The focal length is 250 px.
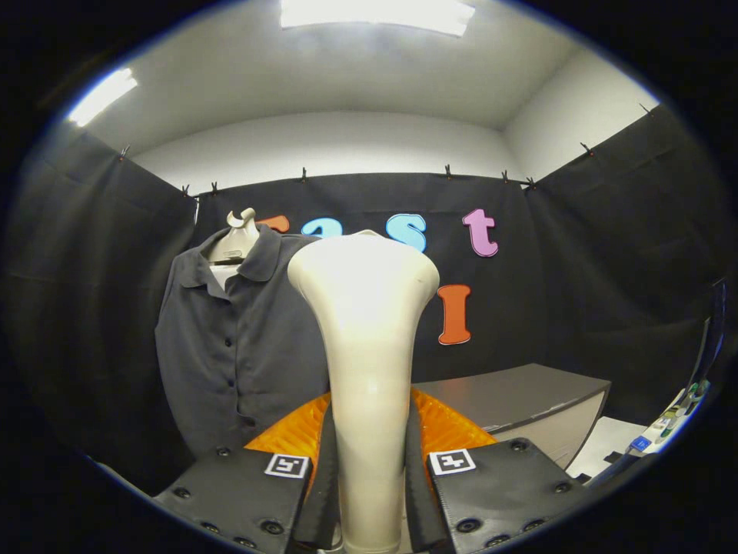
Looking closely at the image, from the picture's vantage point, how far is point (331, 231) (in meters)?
1.288

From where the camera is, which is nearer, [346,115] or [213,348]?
[213,348]

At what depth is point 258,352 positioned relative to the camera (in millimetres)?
454

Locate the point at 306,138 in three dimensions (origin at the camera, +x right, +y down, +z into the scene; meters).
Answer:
(-0.590, -1.502, 1.996)

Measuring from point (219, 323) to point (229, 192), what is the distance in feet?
4.353

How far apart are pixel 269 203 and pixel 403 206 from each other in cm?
77.0

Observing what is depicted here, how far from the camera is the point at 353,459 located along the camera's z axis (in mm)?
85

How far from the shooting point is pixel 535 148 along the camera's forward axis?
1.660 metres

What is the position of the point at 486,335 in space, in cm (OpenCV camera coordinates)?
(60.7, 34.4, 117.3)

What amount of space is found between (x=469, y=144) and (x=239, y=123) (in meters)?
2.502

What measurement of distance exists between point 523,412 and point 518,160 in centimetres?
264.0

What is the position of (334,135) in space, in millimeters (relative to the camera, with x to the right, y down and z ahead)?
(-325, -1550, 2025)

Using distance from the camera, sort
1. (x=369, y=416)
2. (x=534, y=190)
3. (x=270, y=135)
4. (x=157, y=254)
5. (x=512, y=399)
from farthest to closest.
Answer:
1. (x=270, y=135)
2. (x=534, y=190)
3. (x=157, y=254)
4. (x=512, y=399)
5. (x=369, y=416)

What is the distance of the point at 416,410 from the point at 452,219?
1350mm

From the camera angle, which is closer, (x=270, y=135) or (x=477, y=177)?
(x=477, y=177)

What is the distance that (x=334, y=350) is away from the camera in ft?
0.384

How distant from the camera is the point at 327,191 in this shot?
53.30 inches

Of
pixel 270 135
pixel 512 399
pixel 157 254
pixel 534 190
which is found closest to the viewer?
pixel 512 399

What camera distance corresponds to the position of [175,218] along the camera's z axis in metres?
1.142

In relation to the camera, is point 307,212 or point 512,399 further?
point 307,212

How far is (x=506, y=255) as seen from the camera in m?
1.260

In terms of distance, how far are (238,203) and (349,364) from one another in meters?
1.585

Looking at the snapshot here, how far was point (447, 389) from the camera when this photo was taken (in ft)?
1.908
